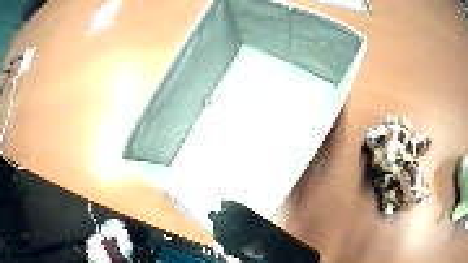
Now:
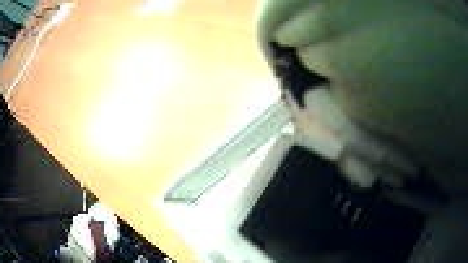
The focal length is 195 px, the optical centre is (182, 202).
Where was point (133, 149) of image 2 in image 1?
[110, 145]
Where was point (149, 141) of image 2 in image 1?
[121, 133]
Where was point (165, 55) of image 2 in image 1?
[116, 59]
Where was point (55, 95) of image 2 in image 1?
[39, 128]
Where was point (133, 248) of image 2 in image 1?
[150, 254]
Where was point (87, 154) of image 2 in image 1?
[75, 167]
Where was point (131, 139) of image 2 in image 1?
[106, 137]
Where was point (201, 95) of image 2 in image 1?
[152, 77]
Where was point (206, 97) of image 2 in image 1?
[157, 77]
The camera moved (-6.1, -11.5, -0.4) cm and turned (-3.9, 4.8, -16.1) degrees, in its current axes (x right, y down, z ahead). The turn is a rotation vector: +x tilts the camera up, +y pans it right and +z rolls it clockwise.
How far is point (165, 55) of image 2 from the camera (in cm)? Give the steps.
Match in image 1: (116, 59)
Lens distortion: too large to triangulate
Estimated depth ≈ 46.9 cm
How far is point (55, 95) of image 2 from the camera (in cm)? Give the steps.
Match in image 1: (39, 128)
Lens distortion: too large to triangulate
Estimated depth ≈ 66.6 cm
